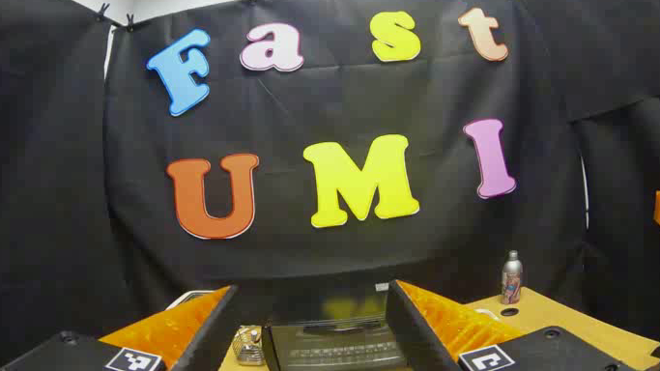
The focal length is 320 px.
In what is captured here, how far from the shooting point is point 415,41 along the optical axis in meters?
0.984

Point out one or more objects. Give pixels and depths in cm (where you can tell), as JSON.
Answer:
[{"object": "black electric oven", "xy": [333, 341], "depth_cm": 51.5}, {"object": "small clear jar", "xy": [248, 345]}]

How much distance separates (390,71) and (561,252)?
940 millimetres

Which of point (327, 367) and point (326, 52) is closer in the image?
point (327, 367)

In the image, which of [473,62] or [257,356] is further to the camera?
[473,62]

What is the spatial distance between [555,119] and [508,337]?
1102 mm

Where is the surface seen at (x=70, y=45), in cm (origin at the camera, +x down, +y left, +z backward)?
(-51.0, 88.5, -66.1)

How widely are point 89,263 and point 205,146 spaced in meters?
0.598

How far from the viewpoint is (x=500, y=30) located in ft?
2.973

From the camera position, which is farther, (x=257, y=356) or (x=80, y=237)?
(x=80, y=237)

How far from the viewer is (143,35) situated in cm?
94.3

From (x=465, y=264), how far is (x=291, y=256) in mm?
545

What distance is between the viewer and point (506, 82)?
89.2cm

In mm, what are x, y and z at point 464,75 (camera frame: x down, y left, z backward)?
(-415, -470, -930)

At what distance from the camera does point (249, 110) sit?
0.973 m

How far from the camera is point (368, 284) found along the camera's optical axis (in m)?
0.889

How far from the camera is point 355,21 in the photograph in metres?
0.983

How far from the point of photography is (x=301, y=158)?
3.124 feet
